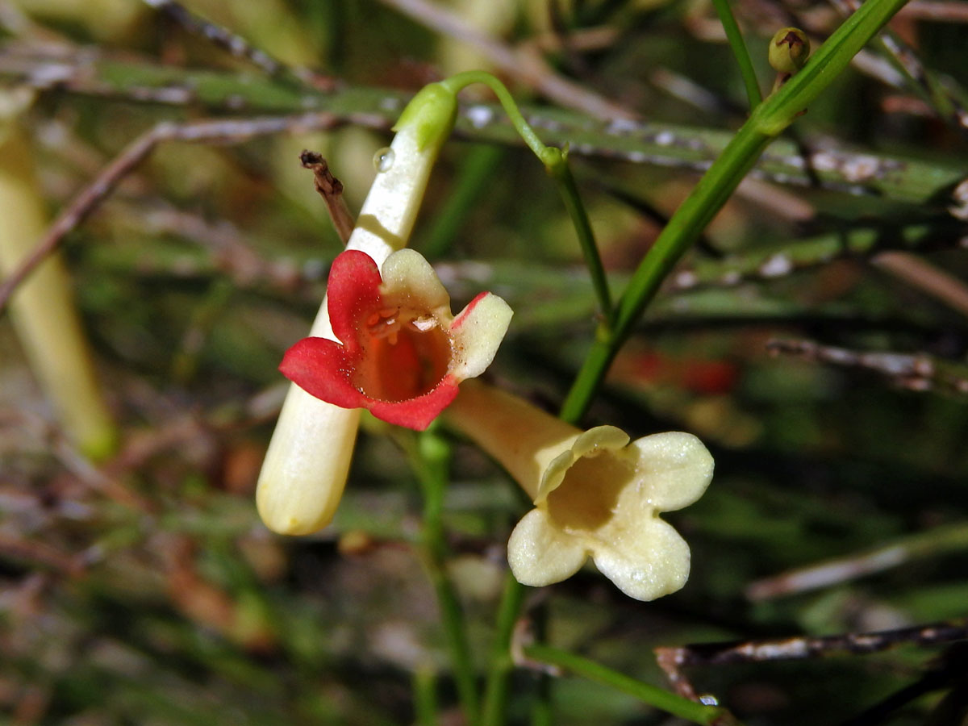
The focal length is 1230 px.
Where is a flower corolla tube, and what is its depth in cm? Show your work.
Pixel: (306, 416)
Edge pixels: (279, 532), (434, 83)
Apparent span = √((434 − 279)² + (532 − 83)²) = 475 px
True span ≈ 2.6 cm
Depth = focal length × true span / apparent span = 1230 × 2.6 / 475 = 6.7 cm
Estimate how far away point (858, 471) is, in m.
0.114
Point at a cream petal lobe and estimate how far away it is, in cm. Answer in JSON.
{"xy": [644, 560], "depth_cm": 6.3}
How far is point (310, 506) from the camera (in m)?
0.065
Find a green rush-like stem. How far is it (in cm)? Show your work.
Pixel: (488, 122)
Edge pixels: (0, 61), (962, 176)
Apparent span = √((962 − 0)² + (176 − 61)²) = 969 px
True span ≈ 6.8 cm
Depth = focal length × true span / apparent span = 1230 × 6.8 / 969 = 8.6 cm
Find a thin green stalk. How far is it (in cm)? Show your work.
Pixel: (555, 171)
Edge pixels: (481, 71), (613, 313)
Apparent span = √((613 − 481)² + (313 − 71)²) = 276 px
True span ≈ 1.4 cm
Depth = focal length × true span / apparent span = 1230 × 1.4 / 276 = 6.2 cm
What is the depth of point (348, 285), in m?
0.060
